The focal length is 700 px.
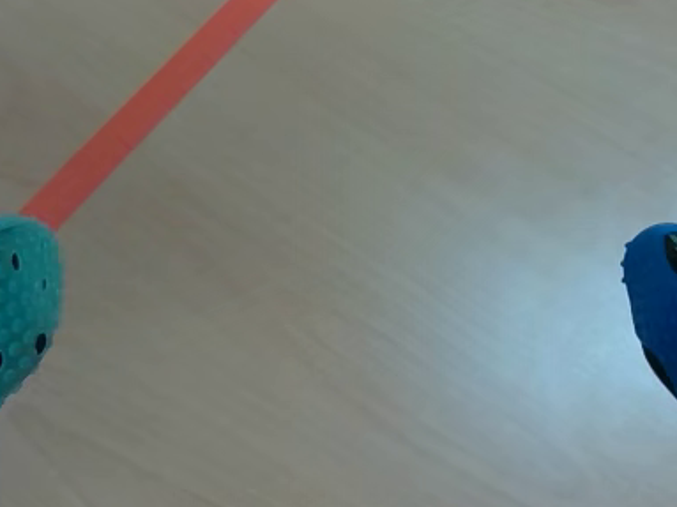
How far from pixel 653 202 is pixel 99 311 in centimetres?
25.2

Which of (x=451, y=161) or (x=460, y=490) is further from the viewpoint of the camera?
(x=451, y=161)

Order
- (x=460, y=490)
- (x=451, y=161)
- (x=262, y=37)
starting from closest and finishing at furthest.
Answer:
1. (x=460, y=490)
2. (x=451, y=161)
3. (x=262, y=37)

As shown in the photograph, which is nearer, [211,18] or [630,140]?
[630,140]

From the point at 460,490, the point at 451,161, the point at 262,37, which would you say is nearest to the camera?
the point at 460,490

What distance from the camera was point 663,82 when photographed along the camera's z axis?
33.8 centimetres

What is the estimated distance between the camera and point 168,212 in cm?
31.6

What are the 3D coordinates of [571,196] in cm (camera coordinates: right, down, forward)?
(10.9, -2.6, 31.5)

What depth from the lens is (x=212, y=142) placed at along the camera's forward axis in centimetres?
32.9

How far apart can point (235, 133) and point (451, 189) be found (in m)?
0.105

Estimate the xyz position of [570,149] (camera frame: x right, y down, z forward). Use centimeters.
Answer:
(11.2, -5.0, 32.4)

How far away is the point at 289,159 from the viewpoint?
0.325m

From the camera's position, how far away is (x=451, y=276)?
302 millimetres

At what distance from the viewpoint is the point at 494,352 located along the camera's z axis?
0.289 meters

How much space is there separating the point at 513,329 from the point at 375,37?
164 mm

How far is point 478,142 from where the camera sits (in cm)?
32.6

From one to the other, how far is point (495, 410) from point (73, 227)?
0.198m

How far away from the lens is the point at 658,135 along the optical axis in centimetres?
32.6

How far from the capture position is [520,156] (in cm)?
32.3

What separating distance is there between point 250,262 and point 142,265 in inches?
1.80

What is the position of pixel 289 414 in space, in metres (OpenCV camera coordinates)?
(-0.019, 0.064, 0.282)

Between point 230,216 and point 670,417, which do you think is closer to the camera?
point 670,417
